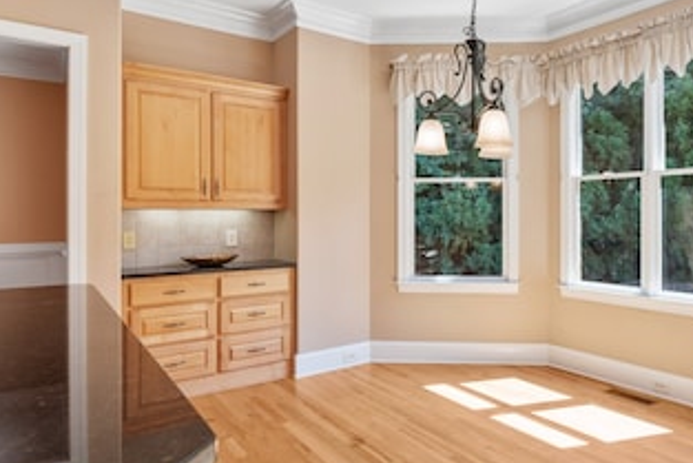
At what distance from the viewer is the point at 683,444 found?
2711mm

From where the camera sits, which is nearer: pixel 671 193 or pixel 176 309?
pixel 671 193

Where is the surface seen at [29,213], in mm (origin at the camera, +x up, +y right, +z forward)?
(191, -2942, 6363)

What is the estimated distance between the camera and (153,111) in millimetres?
4236

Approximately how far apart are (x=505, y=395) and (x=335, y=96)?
266 centimetres

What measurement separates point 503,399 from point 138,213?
296 cm

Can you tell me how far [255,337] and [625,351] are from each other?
270 cm

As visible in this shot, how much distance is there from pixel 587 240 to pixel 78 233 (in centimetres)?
339

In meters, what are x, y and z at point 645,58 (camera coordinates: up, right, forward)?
(1.17, 2.01, 3.36)

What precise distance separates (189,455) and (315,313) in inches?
149

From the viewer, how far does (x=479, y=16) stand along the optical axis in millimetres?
4354

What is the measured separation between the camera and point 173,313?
4155mm

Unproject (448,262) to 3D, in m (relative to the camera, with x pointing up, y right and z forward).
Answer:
(-0.26, 0.90, 4.65)

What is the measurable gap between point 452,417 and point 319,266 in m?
1.71

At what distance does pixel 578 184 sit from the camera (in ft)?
13.4

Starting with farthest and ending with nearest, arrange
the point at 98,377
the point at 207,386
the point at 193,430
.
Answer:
the point at 207,386
the point at 98,377
the point at 193,430

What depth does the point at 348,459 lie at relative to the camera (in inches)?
116

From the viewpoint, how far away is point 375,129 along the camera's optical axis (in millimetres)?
4755

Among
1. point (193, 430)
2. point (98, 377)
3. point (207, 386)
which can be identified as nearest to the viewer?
point (193, 430)

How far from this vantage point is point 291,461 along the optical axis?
9.80 feet

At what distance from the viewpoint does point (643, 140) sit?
11.7ft

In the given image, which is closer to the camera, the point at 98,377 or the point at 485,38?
the point at 98,377

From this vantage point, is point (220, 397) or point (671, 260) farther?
point (220, 397)
